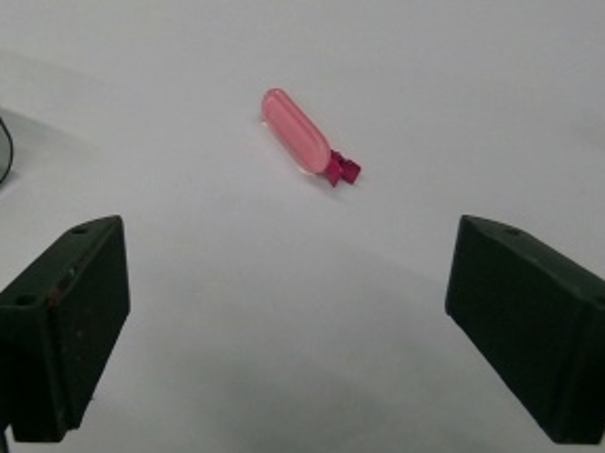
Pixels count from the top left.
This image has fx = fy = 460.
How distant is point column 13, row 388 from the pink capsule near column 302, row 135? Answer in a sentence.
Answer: The pink capsule near column 302, row 135 and point column 13, row 388 are 13 cm apart.
